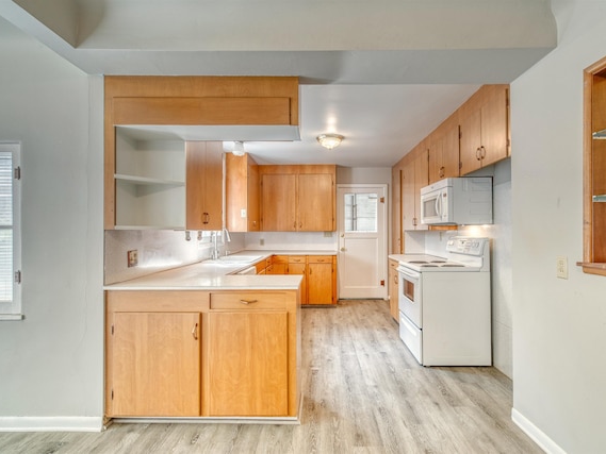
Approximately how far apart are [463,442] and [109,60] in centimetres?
297

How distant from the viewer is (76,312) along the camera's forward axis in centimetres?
205

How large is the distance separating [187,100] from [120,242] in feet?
3.44

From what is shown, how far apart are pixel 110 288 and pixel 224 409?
1.03m

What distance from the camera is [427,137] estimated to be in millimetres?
3681

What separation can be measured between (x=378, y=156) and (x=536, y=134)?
3.07 metres

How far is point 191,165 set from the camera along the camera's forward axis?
2.54m

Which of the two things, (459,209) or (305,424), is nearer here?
(305,424)

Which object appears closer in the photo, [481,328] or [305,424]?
[305,424]

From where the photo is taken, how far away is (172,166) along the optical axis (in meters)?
2.43

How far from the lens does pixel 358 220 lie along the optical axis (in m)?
5.60

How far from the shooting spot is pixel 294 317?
6.58 feet

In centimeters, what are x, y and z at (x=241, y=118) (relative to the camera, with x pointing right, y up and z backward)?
(-38, 67, -199)

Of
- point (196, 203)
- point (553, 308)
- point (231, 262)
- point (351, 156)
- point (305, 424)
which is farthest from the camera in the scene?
point (351, 156)

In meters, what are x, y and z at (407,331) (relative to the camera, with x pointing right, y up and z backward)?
(1.09, -1.08, -3.27)

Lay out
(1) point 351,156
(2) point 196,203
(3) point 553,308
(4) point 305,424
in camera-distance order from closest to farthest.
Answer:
1. (3) point 553,308
2. (4) point 305,424
3. (2) point 196,203
4. (1) point 351,156

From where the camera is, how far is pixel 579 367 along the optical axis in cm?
146

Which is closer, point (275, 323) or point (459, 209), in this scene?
point (275, 323)

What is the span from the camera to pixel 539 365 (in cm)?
174

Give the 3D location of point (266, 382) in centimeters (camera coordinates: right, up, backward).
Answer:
(-22, -96, -199)

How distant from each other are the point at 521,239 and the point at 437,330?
4.23ft

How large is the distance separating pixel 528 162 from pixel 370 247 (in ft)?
12.5

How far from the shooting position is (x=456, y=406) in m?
2.19
